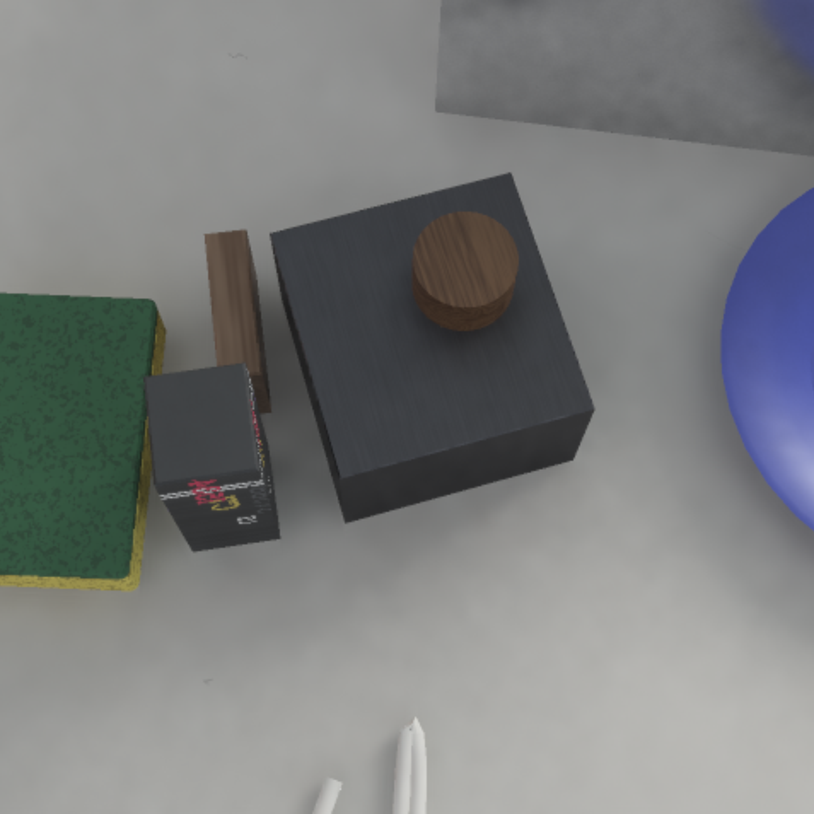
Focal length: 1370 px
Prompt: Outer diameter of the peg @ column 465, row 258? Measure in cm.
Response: around 3.3 centimetres

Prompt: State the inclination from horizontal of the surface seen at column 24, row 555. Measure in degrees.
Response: around 0°

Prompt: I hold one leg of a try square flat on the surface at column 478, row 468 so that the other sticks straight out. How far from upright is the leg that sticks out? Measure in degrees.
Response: around 90°

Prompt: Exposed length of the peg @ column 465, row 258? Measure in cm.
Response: around 1.9 centimetres

